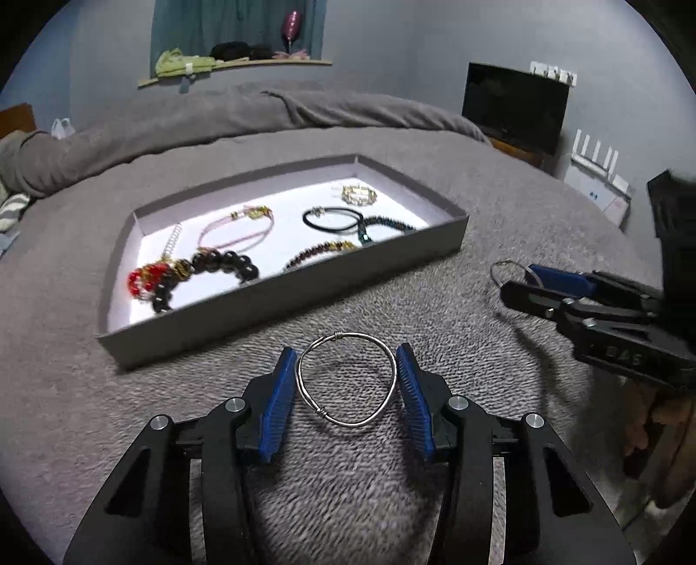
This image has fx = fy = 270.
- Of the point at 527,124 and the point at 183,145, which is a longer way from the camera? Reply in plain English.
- Between the point at 527,124 and the point at 183,145, the more distant from the lens is the point at 527,124.
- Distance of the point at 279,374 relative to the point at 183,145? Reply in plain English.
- The distance separating the point at 183,145 and the point at 279,374 is roughly 719 millimeters.
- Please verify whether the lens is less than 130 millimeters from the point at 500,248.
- nope
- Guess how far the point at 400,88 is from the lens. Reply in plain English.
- The camera sees the point at 400,88 at a depth of 2016 millimeters.
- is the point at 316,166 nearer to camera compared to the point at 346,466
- nope
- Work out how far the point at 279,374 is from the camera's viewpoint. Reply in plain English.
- The distance from the camera to the point at 279,374 comes out to 96 millimeters.
